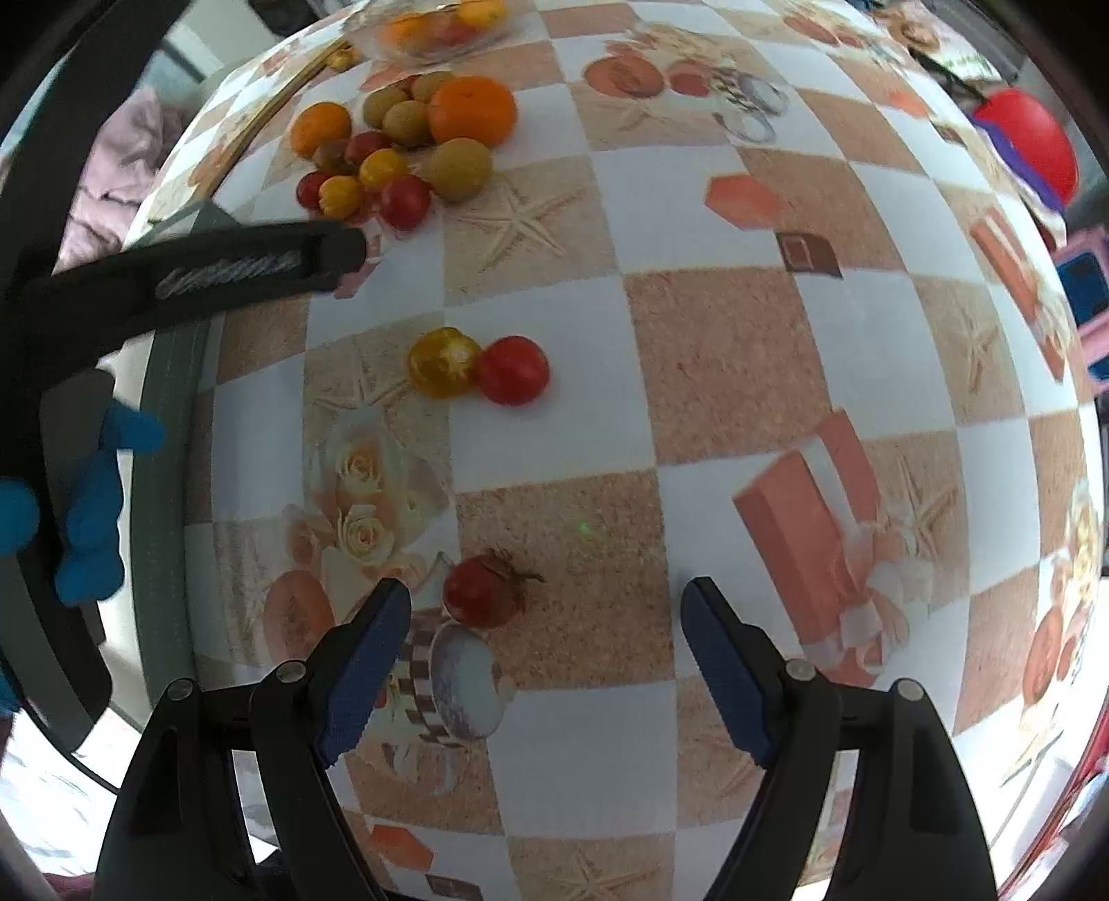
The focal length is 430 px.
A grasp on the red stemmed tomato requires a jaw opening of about 2.3 cm.
